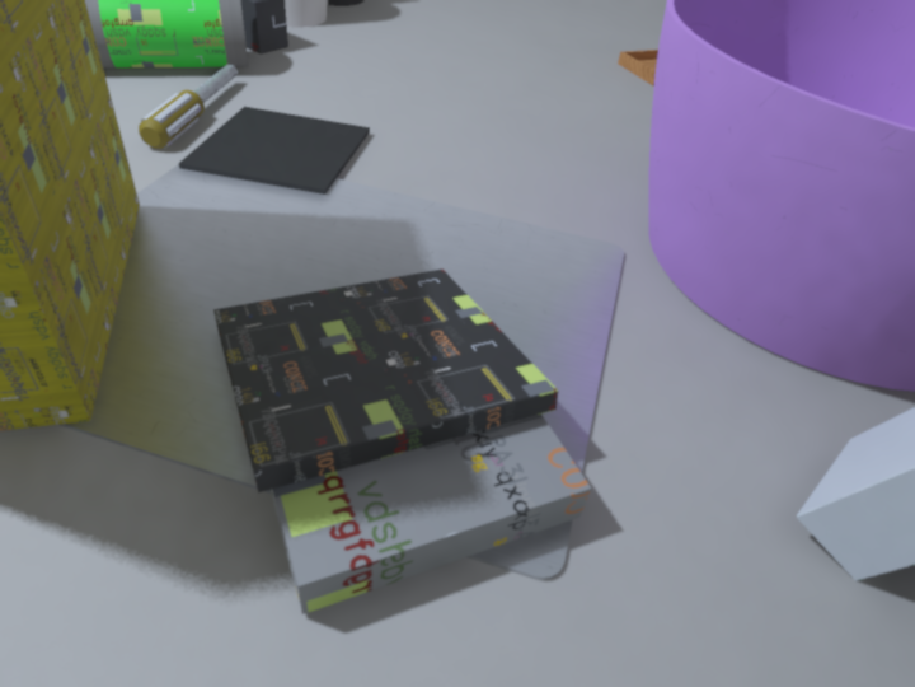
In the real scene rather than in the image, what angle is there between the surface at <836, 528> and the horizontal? Roughly 90 deg
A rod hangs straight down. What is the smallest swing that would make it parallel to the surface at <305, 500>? Roughly 90 deg
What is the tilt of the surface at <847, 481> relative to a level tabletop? Roughly 70 deg
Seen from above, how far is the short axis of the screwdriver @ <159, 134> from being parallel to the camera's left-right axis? Roughly 4 deg
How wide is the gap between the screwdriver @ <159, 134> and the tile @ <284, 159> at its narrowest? Roughly 1.6 centimetres
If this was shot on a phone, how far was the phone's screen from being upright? Roughly 42 deg
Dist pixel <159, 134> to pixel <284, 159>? Roughly 7.4 centimetres
